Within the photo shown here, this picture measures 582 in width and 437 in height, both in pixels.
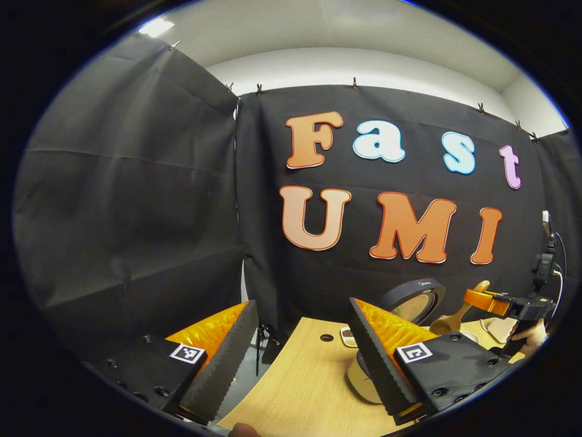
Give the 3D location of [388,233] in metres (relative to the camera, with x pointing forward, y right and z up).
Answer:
(0.733, 0.405, -0.069)

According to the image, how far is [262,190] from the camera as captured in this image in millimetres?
964

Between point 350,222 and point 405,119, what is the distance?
0.632m

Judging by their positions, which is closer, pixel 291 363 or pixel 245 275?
pixel 291 363

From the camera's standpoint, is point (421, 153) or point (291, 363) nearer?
point (291, 363)

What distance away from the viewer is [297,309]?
0.990m

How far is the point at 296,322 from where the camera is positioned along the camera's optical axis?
100.6 cm

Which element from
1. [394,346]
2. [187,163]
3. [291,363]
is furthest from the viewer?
[187,163]

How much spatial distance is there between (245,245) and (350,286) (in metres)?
0.583

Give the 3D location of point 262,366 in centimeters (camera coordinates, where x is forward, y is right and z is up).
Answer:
(90.0, -20.4, -109.3)

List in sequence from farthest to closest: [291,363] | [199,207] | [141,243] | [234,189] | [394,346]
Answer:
[234,189]
[199,207]
[291,363]
[141,243]
[394,346]

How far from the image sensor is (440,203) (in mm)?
646

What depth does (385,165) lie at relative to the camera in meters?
0.736

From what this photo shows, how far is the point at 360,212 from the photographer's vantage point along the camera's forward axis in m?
0.775

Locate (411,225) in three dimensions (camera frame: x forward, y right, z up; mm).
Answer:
(696, 500, -31)

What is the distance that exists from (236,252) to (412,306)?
816mm

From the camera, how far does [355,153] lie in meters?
0.777

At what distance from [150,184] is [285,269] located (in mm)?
779

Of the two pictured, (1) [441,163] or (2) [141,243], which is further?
(1) [441,163]

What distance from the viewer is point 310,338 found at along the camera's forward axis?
67.1 cm

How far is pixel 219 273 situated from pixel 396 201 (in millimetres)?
846

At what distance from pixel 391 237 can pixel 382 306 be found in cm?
46.3

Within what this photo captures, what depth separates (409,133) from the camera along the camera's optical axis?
2.252ft
